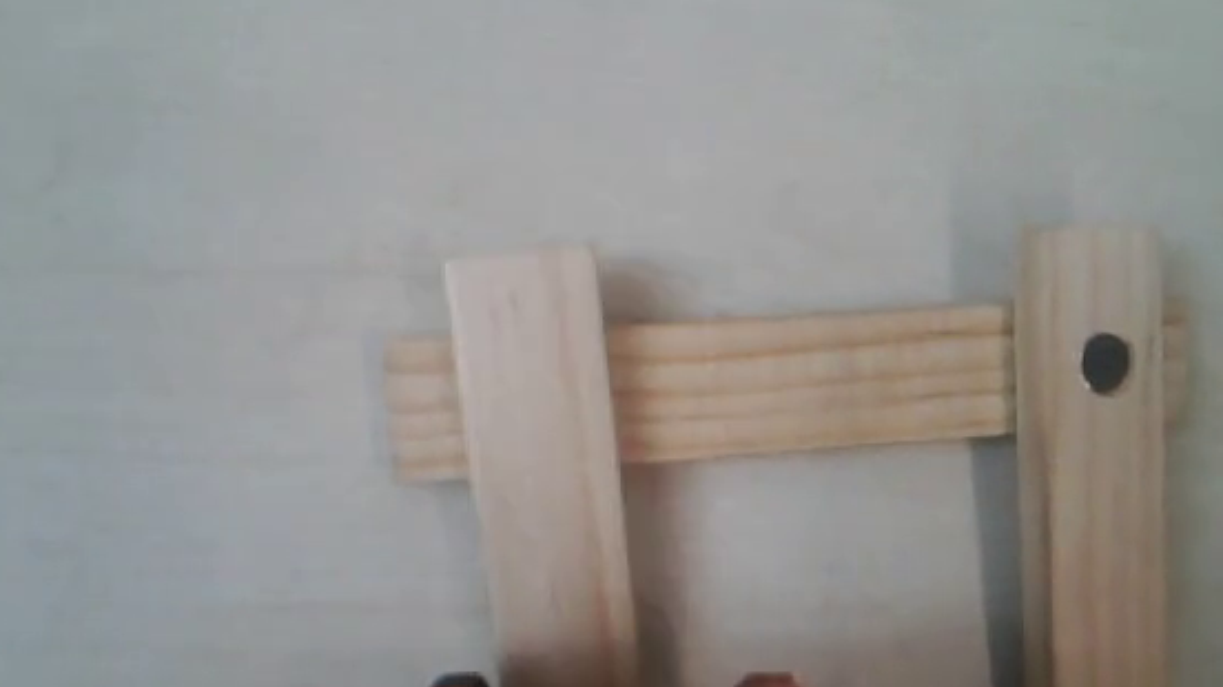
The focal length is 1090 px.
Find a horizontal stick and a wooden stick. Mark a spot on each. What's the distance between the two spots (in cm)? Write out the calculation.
Horizontal stick: pixel (710, 388), depth ≈ 12.9 cm
Wooden stick: pixel (528, 329), depth ≈ 11.7 cm
Difference in the image plane ≈ 2.1 cm
Depth difference = 12.9 - 11.7 = 1.2 cm
Straight-line distance = sqrt(difference in the image plane^2 + depth difference^2) = sqrt(2.1^2 + 1.2^2) = 2.4 cm
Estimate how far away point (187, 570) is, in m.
0.13
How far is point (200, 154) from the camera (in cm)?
12.6
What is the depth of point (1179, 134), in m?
0.15
